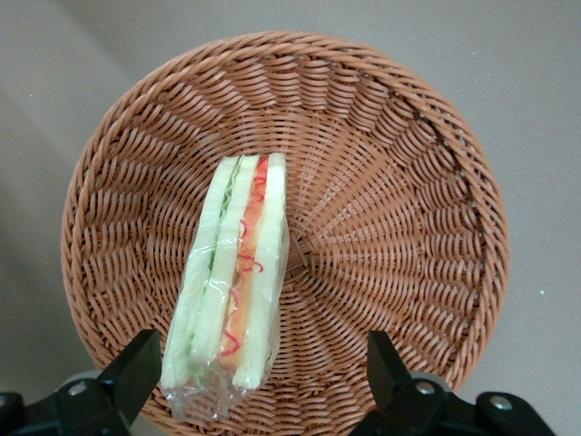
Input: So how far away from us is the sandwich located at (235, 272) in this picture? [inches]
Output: About 7.5 in from the camera.
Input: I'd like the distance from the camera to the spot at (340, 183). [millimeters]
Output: About 259 mm from the camera.
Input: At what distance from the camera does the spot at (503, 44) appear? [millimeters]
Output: Estimated at 256 mm.
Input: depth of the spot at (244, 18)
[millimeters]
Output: Approximately 260 mm.
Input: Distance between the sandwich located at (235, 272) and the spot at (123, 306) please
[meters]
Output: 0.126 m or so.
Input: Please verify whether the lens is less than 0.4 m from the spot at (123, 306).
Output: Yes.
